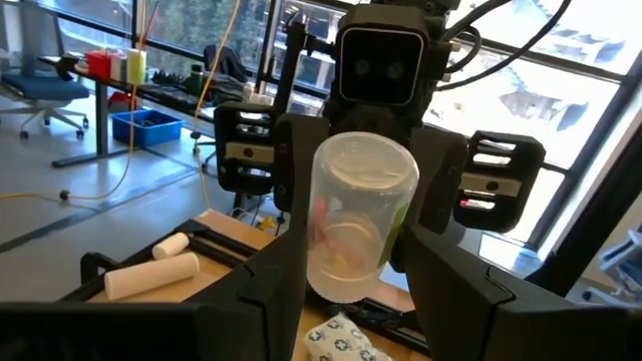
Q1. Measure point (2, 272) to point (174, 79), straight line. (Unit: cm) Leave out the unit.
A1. 148.0

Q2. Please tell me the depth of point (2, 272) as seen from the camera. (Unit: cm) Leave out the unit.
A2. 153.7

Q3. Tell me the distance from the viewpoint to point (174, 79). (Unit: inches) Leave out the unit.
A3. 91.3

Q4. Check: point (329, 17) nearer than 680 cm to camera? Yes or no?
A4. yes

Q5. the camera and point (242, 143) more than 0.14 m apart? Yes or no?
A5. yes

